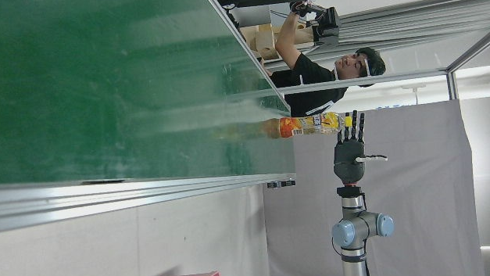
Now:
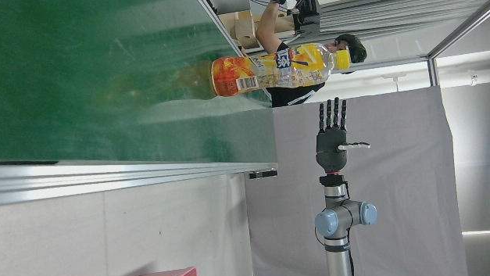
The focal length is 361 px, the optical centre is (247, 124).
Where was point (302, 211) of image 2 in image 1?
[319, 221]
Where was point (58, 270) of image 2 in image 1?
[98, 270]
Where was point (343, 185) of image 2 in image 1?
[360, 197]
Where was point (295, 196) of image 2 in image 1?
[312, 206]
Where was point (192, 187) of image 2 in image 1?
[214, 195]
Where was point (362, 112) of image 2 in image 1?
[380, 124]
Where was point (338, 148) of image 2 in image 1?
[356, 160]
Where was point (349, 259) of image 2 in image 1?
[365, 270]
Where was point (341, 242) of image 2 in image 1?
[358, 253]
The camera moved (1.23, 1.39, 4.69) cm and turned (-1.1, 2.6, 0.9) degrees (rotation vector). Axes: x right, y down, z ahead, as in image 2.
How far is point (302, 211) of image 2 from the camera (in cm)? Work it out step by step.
Same point in image 1: (319, 221)
Lens distortion: small
With the camera's turn undone = (319, 221) rotated by (1.1, -2.6, -0.9) degrees = (303, 212)
Disparity in x = 303 - 302 = 1 px, too small to triangulate
Depth: about 170.8 cm
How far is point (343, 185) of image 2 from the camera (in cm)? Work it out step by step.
Same point in image 1: (360, 197)
Lens distortion: small
With the camera's turn undone = (360, 197) rotated by (1.1, -2.6, -0.9) degrees = (343, 187)
Disparity in y = 187 - 185 = 2 px, too small to triangulate
Depth: about 132.6 cm
